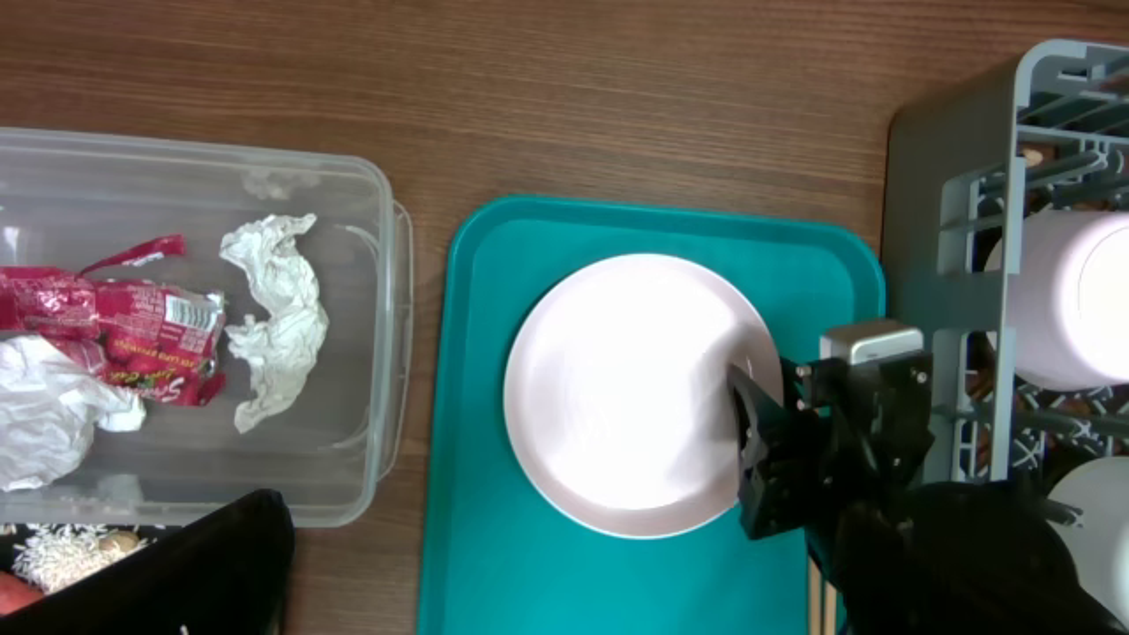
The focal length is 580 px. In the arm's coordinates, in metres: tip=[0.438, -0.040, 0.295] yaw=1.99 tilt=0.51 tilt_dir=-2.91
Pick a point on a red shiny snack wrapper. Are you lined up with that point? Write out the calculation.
Red shiny snack wrapper: at (134, 328)
Spot straight below the gripper: (518, 389)
Gap right in the picture ~ -0.237 m
Gap up in the picture ~ 0.036 m
Picture right, in the arm's axes = (cos(yaw), sin(yaw)) = (cos(1.99), sin(1.99)) = (-0.407, 0.913)
Picture up, in the arm's axes = (-sin(yaw), cos(yaw)) = (-0.913, -0.407)
Move = gap right * picture right + gap up * picture up = -0.237 * (-0.407, 0.913) + 0.036 * (-0.913, -0.407) = (0.064, -0.231) m
Target = tip + move = (0.438, -0.040) + (0.064, -0.231) = (0.502, -0.271) m
Distance to move = sqrt(0.064**2 + (-0.231)**2) = 0.240 m
Lined up (within 0.02 m)? 0.240 >= 0.02, so no
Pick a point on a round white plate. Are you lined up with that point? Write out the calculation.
Round white plate: at (637, 332)
Spot straight below the gripper: (518, 389)
Gap right in the picture ~ 0.081 m
Gap up in the picture ~ 0.039 m
Picture right, in the arm's axes = (cos(yaw), sin(yaw)) = (cos(1.99), sin(1.99)) = (-0.407, 0.913)
Picture up, in the arm's axes = (-sin(yaw), cos(yaw)) = (-0.913, -0.407)
Move = gap right * picture right + gap up * picture up = 0.081 * (-0.407, 0.913) + 0.039 * (-0.913, -0.407) = (-0.069, 0.058) m
Target = tip + move = (0.438, -0.040) + (-0.069, 0.058) = (0.369, 0.018) m
Distance to move = sqrt((-0.069)**2 + 0.058**2) = 0.090 m
Lined up (within 0.02 m)? 0.090 >= 0.02, so no
